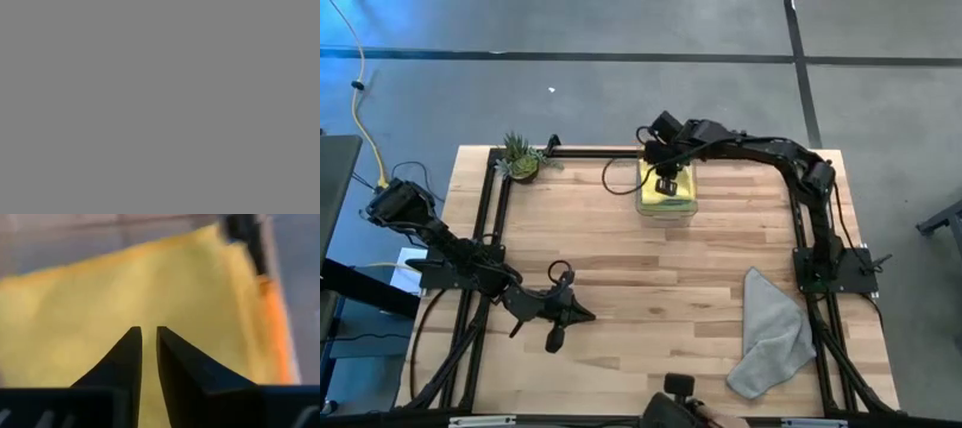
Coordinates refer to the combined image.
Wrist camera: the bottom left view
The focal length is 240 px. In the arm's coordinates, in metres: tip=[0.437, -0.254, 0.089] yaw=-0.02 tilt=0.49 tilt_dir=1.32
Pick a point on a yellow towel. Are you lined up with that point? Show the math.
Yellow towel: at (110, 310)
Where the gripper would land: (125, 331)
Gap right in the image ≈ -0.013 m
Gap up in the image ≈ 0.016 m
Image right, in the arm's axes = (cos(yaw), sin(yaw)) = (cos(-0.02), sin(-0.02)) = (1.000, -0.020)
Image up, in the arm's axes = (-sin(yaw), cos(yaw)) = (0.020, 1.000)
Move = gap right × image right + gap up × image up = -0.013 × (1.000, -0.020) + 0.016 × (0.020, 1.000) = (-0.013, 0.016) m
New position = tip + move = (0.437, -0.254) + (-0.013, 0.016) = (0.424, -0.238) m
Length of the move = √((-0.013)² + 0.016²) = 0.021 m
Lined up (within 0.02 m)? 0.021 ≥ 0.02, so no
